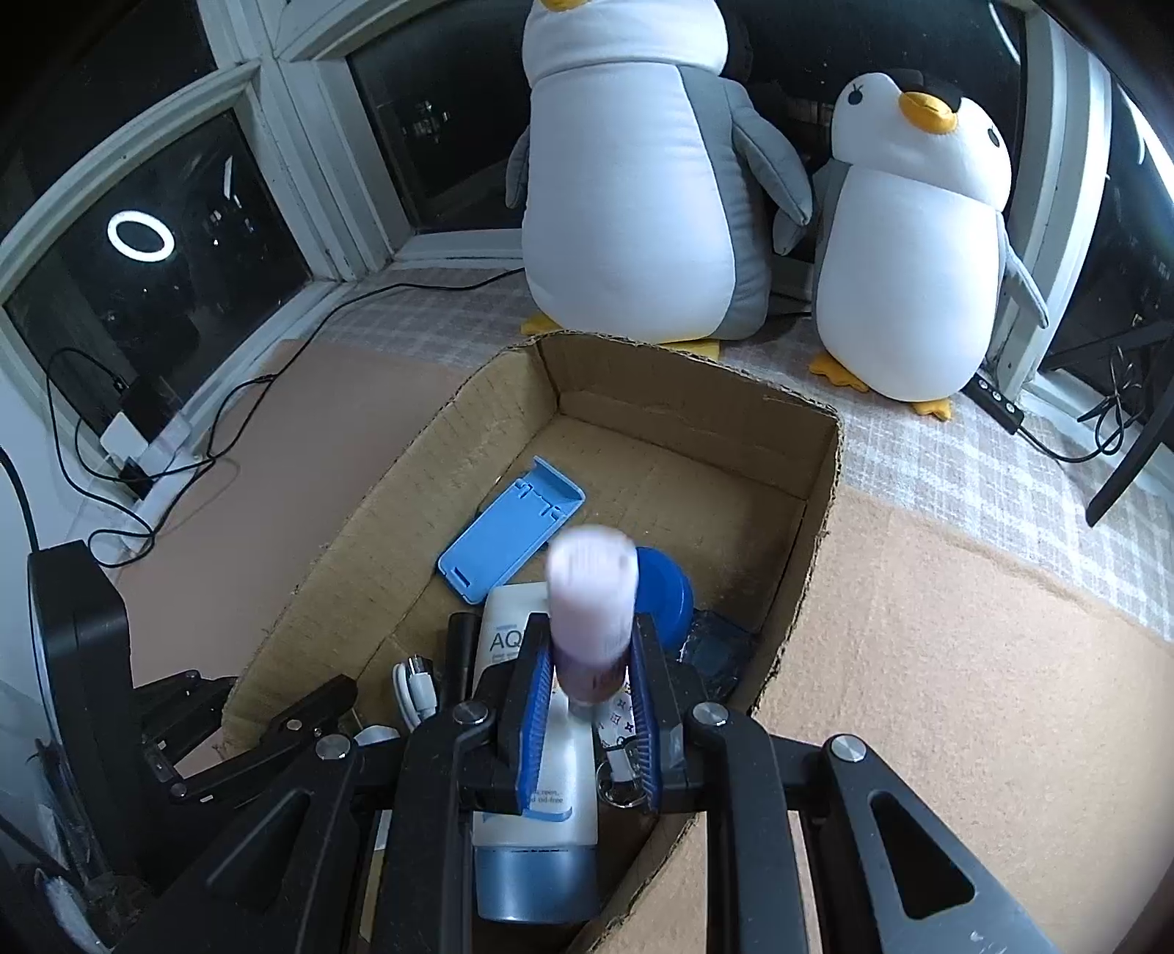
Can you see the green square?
no
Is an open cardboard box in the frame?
yes
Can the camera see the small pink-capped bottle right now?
yes
